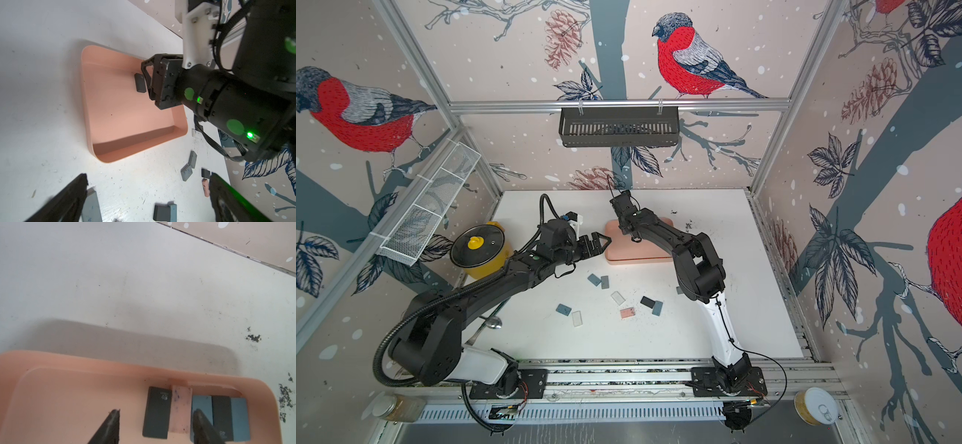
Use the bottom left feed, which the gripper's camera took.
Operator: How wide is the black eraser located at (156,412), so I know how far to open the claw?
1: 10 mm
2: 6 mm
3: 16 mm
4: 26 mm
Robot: 4
